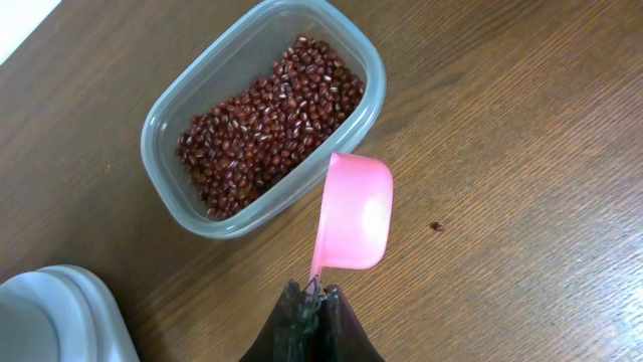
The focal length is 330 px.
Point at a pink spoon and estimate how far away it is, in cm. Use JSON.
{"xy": [358, 187], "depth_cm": 11.9}
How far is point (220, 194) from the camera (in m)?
0.224
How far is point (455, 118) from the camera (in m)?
0.236
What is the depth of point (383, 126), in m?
0.251
